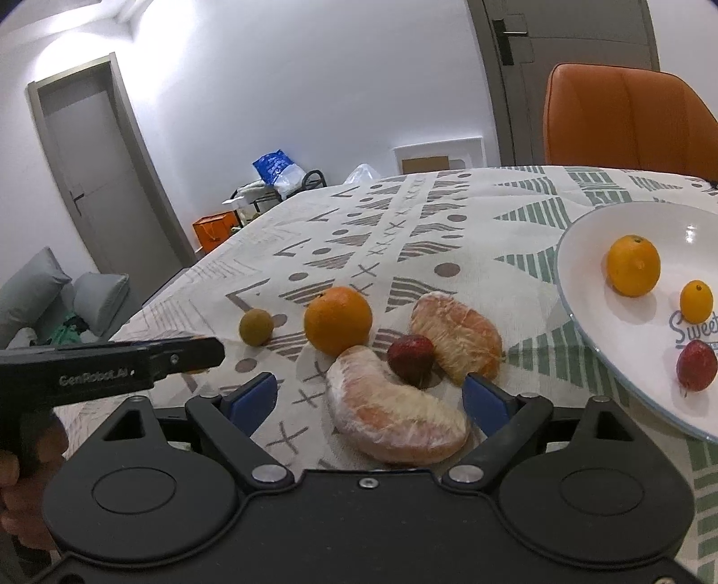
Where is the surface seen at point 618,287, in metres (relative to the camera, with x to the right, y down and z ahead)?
(0.152, -0.005, 0.162)

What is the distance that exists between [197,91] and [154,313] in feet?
7.22

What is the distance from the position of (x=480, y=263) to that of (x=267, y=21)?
1974 millimetres

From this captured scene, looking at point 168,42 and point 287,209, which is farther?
point 168,42

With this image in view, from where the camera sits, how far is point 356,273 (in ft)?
0.86

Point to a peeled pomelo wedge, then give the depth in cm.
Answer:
(395,418), 13.7 cm

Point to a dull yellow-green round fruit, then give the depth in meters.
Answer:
(256, 327), 0.228 meters

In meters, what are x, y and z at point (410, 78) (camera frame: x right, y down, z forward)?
(0.204, -1.046, 1.355)

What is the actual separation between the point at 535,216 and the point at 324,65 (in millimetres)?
1676

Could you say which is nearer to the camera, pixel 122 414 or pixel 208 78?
pixel 122 414

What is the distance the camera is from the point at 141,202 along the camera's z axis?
84.73 inches

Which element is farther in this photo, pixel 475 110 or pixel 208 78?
pixel 208 78

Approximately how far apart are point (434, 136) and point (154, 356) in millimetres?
1651

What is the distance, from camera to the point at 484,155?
4.724 feet

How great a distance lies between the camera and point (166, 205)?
2.25 meters

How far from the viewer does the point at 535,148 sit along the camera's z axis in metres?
1.33

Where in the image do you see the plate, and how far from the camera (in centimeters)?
(584, 324), 12.2 centimeters

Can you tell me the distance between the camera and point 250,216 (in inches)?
81.27

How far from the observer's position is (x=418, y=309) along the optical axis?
0.20 metres

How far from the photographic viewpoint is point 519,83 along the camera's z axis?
1.18 m
